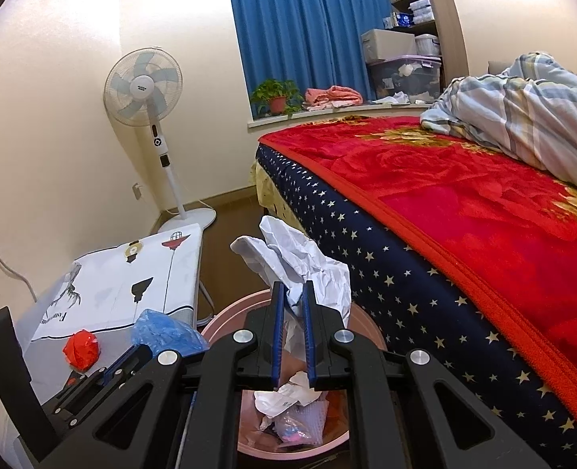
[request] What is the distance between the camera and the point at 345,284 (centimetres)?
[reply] 14 centimetres
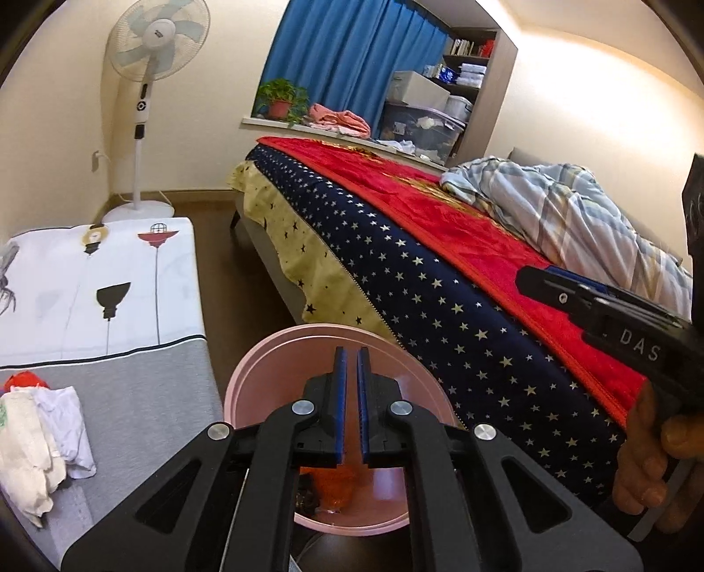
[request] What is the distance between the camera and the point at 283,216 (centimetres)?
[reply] 62 centimetres
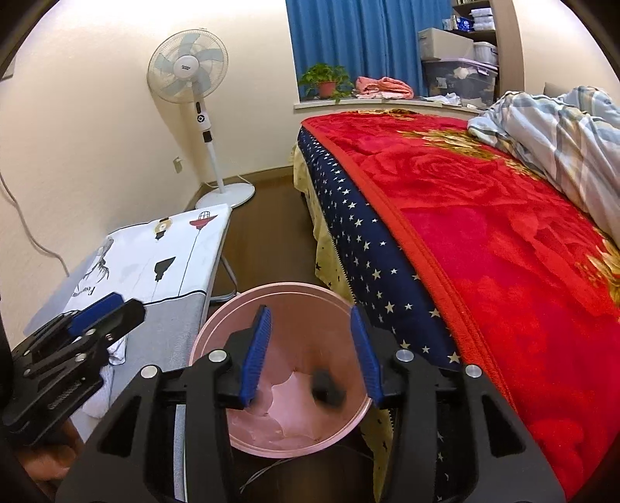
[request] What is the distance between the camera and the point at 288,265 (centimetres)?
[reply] 95 centimetres
